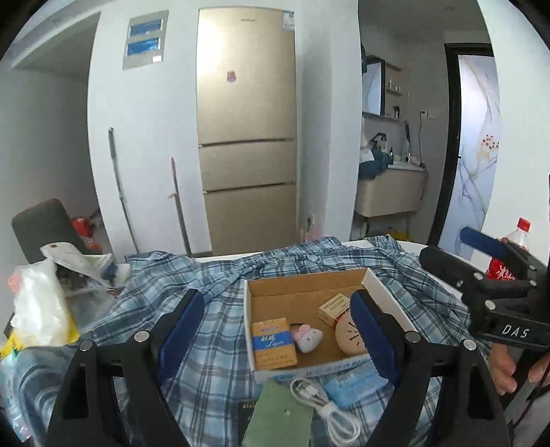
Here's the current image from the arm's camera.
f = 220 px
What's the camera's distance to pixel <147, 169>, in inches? About 54.5 in.
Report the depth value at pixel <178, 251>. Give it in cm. About 171.4 cm.
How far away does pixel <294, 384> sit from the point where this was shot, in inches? About 8.7 in.
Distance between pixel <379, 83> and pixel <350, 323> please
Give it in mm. About 2207 mm.
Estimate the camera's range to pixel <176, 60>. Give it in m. About 1.121 m.
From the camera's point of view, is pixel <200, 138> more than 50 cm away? Yep.
